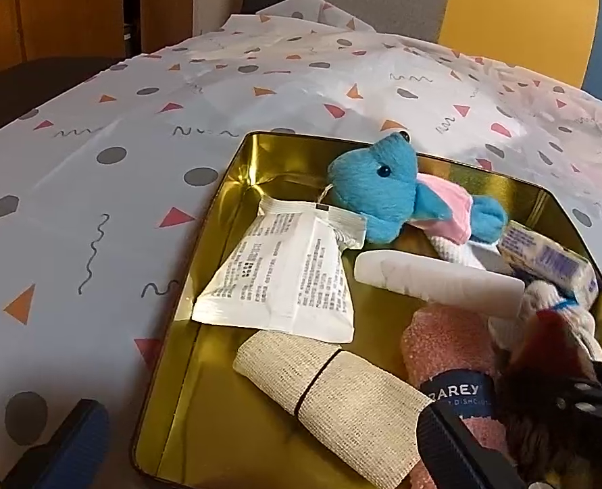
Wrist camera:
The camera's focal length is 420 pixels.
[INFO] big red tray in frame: 0
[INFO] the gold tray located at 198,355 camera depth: 22.3 centimetres
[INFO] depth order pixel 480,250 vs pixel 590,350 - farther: pixel 480,250
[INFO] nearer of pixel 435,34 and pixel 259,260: pixel 259,260
